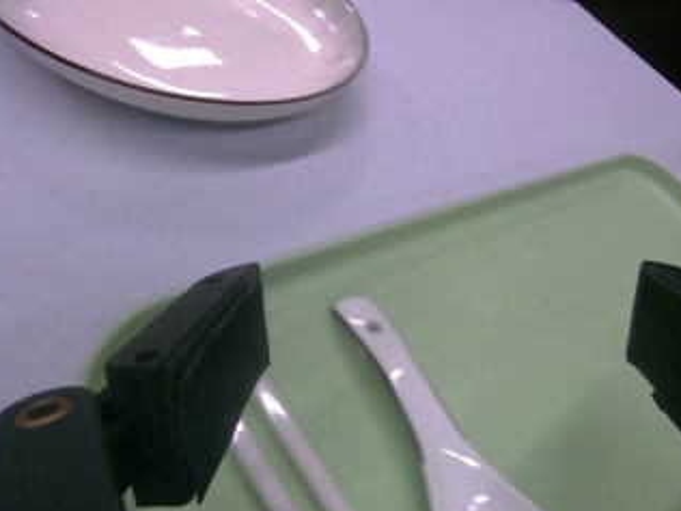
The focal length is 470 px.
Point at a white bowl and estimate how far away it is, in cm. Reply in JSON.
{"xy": [207, 59], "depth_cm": 24.9}
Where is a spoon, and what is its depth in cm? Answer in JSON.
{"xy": [470, 490], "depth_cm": 15.6}
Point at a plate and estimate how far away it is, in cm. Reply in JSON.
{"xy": [498, 277], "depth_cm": 23.2}
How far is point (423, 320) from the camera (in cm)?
20.0
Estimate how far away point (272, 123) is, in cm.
24.5
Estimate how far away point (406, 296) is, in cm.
20.4
